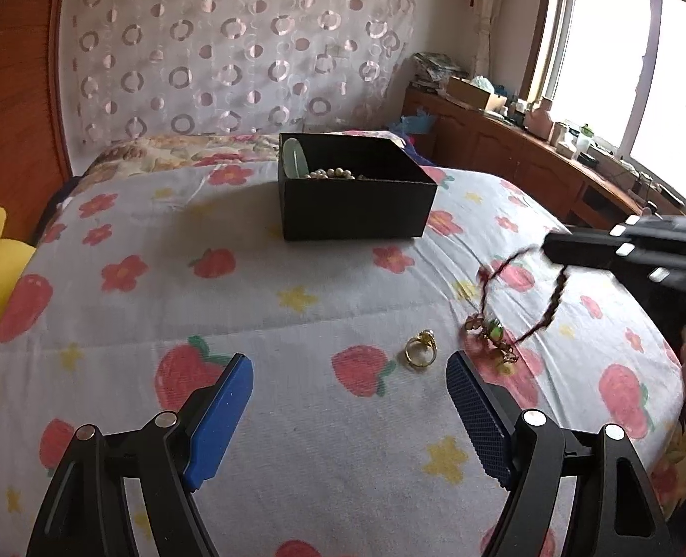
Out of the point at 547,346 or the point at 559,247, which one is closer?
the point at 559,247

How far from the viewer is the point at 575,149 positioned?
1116 millimetres

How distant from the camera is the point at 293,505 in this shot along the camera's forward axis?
11.0 centimetres

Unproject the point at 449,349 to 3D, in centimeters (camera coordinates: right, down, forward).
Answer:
(7.0, 4.7, 19.1)

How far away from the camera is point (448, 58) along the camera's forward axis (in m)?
1.83

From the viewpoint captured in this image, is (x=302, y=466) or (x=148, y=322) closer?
(x=302, y=466)

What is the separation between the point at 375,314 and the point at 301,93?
80.47 inches

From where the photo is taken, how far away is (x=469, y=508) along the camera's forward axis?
0.11m

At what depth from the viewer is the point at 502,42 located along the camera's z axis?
1443mm

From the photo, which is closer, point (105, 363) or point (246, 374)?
point (246, 374)

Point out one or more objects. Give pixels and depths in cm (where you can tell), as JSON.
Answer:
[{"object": "floral bed", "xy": [301, 437], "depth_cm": 13.8}, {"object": "red cord necklace", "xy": [559, 294]}]

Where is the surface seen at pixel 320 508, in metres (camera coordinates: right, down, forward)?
(-0.011, 0.104, 0.111)

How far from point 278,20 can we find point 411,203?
6.394ft

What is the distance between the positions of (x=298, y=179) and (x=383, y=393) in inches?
6.17

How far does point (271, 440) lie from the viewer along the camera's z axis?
13.4 centimetres

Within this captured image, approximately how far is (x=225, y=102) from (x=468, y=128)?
1.52 m

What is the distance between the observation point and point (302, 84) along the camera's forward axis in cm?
173.8

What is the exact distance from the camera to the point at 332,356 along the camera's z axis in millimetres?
177
